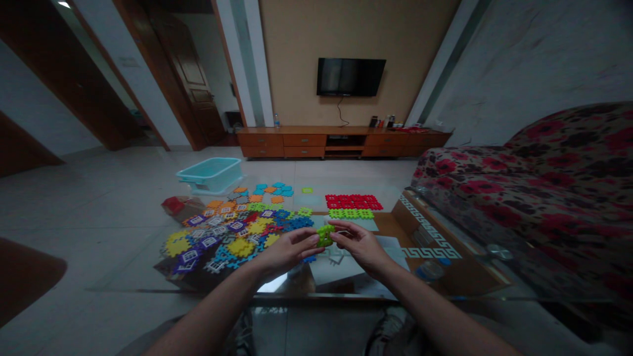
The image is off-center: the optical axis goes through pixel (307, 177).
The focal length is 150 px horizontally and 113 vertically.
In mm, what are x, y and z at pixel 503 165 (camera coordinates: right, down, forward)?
(1235, -97, 964)

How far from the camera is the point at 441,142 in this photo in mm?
1884

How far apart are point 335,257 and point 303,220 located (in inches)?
10.05

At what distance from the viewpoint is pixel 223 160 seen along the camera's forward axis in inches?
29.44

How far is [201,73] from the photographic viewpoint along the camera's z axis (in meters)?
2.27

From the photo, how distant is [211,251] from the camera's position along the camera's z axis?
1.453 ft

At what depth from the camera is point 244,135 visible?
1.72 meters

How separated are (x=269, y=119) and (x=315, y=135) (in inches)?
27.31

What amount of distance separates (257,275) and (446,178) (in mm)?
1230

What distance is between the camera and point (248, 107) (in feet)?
6.17

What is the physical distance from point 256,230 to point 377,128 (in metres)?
2.34

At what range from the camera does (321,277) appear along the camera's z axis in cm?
55.7

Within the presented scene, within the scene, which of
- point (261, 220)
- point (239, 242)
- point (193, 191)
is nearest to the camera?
point (239, 242)

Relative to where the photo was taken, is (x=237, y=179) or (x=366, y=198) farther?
(x=237, y=179)

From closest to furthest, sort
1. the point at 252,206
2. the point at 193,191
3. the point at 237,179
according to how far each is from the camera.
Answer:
the point at 252,206 → the point at 193,191 → the point at 237,179

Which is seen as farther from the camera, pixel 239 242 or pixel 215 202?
pixel 215 202

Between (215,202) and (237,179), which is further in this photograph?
(237,179)

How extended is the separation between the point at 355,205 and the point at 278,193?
0.35m

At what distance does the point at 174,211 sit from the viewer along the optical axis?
1033mm

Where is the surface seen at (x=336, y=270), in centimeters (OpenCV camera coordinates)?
(10.8, 46.5, 57.6)

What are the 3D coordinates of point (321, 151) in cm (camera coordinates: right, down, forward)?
(17.0, -43.4, 194.4)

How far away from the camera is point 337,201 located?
64.5 centimetres

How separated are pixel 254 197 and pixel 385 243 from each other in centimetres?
69.8
